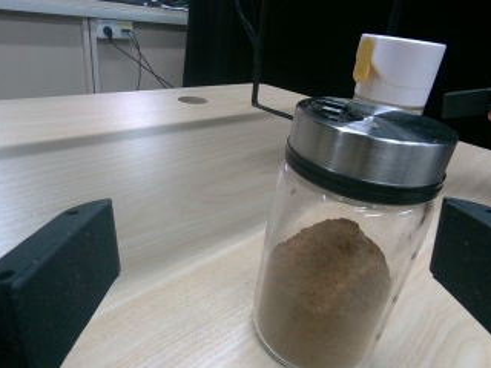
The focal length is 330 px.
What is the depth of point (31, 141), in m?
0.344
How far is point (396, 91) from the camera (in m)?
0.287
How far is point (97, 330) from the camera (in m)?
0.158
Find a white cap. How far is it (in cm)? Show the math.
Position in the image: (398, 62)
Opposite edges: (354, 64), (435, 77)
Size in pixels = sqrt((435 - 354)**2 + (77 - 64)**2) = 82 px
True size ~ 6.8 cm
Depth = focal length * true size / size in pixels = 330 * 6.8 / 82 = 27.4 cm
